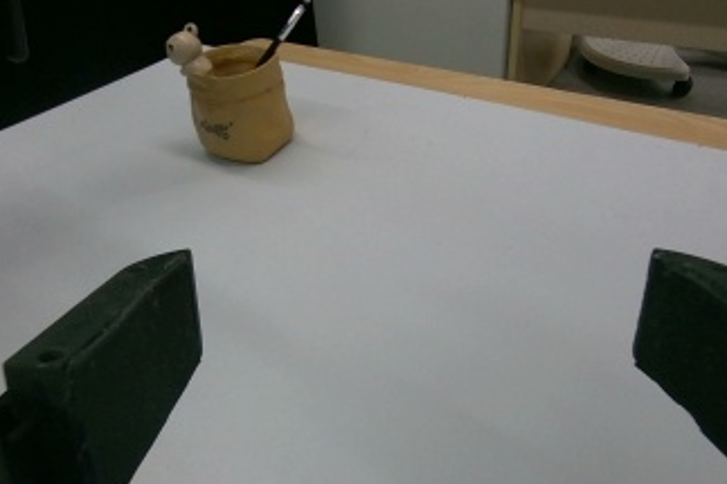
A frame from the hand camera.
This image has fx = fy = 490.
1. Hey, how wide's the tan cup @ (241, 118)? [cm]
~7.8 centimeters
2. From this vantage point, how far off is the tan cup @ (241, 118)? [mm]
~384 millimeters
